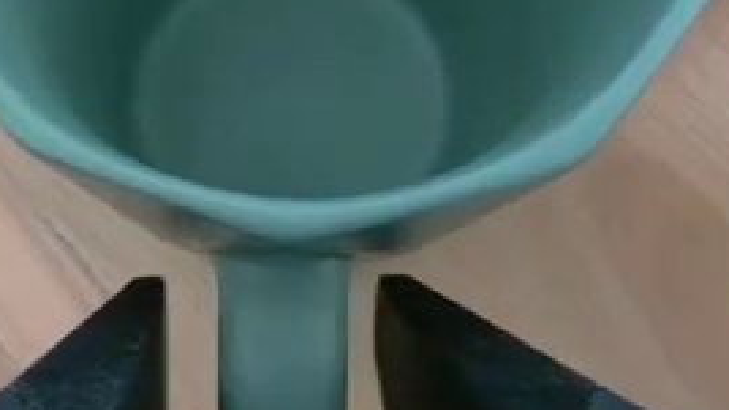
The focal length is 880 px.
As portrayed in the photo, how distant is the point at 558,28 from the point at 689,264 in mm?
90

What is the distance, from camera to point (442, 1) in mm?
144

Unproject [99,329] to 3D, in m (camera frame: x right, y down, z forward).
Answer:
(-0.026, 0.012, 0.085)

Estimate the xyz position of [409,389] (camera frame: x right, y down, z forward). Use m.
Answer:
(0.004, 0.019, 0.096)

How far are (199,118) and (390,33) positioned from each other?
3.5 cm

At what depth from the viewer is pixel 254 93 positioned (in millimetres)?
146

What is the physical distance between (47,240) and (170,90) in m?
0.093

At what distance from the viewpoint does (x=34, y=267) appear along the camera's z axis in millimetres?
217

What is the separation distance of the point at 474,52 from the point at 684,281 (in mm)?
77

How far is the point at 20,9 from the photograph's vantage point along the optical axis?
102mm

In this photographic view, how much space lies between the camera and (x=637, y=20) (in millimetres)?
92

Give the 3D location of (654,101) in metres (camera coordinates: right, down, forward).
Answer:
(0.060, -0.022, 0.198)

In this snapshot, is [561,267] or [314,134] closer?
[314,134]

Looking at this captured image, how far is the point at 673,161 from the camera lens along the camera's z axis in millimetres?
194

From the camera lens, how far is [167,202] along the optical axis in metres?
0.074

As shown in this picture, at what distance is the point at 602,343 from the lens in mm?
184

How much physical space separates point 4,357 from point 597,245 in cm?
14.2

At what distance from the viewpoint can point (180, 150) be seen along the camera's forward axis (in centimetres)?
14.3

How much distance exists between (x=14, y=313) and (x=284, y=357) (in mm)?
147
